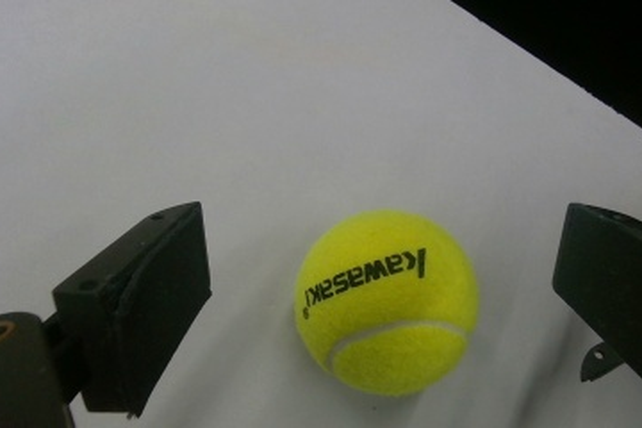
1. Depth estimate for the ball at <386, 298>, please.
4.5 in.
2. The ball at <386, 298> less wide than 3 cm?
Nope.
